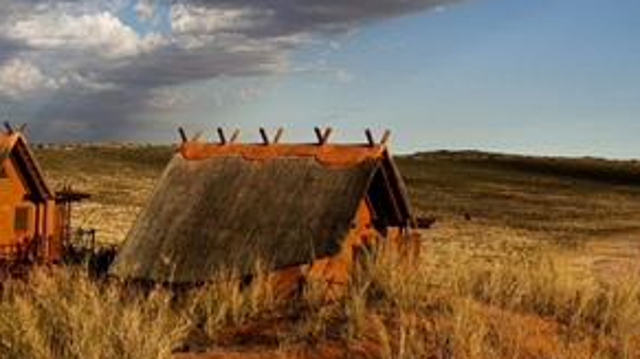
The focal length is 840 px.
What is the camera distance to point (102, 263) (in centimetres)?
2288

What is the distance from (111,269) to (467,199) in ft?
173

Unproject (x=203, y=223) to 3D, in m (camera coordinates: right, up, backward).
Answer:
(-2.42, -0.91, -17.21)

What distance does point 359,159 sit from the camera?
16.7 meters

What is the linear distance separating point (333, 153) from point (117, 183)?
5126cm

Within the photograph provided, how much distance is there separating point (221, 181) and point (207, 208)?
81 centimetres

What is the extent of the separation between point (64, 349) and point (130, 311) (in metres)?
0.83

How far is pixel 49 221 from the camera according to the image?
1065 inches

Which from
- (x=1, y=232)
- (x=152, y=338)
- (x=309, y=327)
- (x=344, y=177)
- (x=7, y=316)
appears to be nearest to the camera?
(x=152, y=338)

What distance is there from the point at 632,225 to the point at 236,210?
4281 cm

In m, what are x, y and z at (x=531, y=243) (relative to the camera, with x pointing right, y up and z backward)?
(10.13, -3.04, -41.37)

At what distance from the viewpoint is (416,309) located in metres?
10.4

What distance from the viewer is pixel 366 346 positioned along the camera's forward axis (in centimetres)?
902

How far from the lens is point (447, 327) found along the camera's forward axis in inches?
357

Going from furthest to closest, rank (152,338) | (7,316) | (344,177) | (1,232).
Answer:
(1,232) → (344,177) → (7,316) → (152,338)

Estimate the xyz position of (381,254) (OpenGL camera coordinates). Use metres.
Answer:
(0.91, -1.12, -12.75)

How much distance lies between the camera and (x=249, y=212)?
16.8 meters

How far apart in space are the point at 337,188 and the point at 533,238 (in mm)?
29393

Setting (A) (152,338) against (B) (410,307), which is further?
(B) (410,307)

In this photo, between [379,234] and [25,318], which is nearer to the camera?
[25,318]

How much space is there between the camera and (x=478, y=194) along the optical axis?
72446 mm

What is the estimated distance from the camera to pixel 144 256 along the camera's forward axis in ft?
56.2

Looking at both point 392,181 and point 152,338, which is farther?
point 392,181
